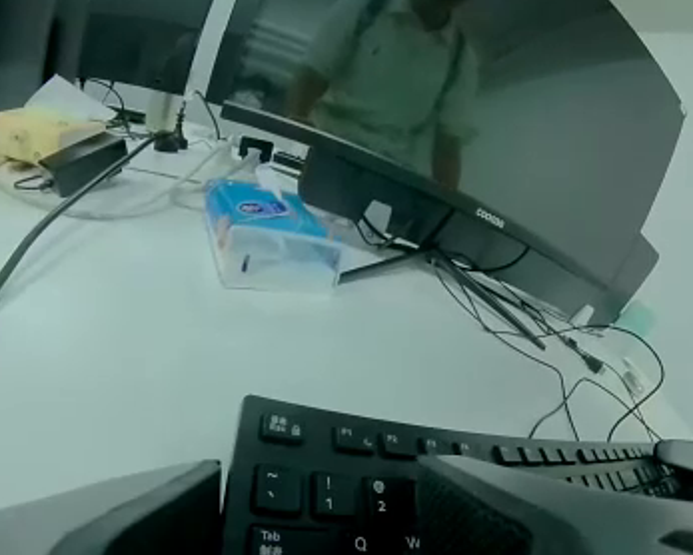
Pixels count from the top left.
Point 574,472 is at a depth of 11.6 centimetres.
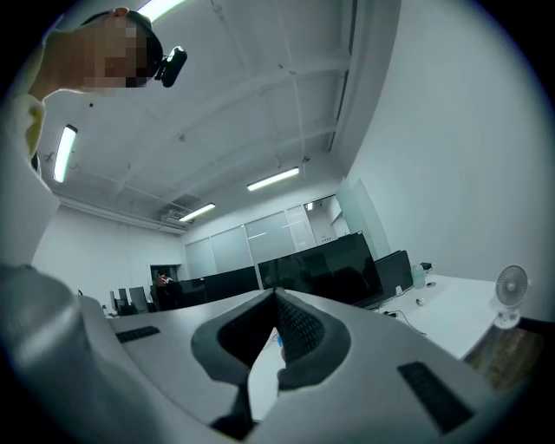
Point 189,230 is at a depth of 390.9 centimetres.
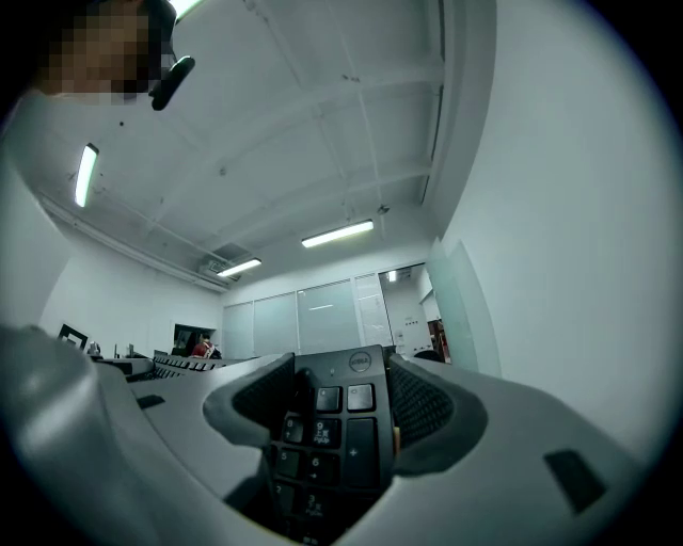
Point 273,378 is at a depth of 6.8 centimetres.
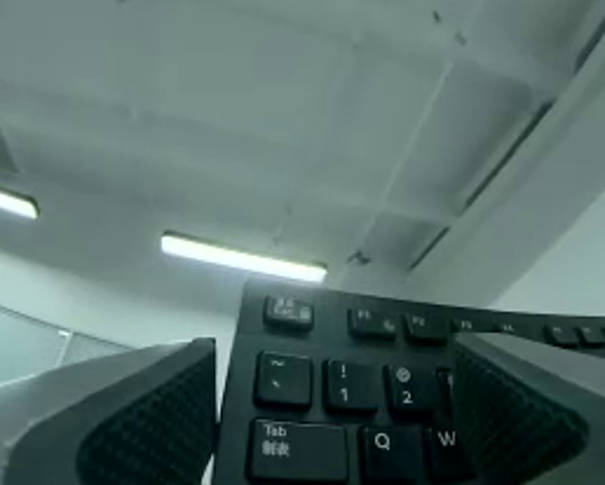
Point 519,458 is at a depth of 6.3 centimetres.
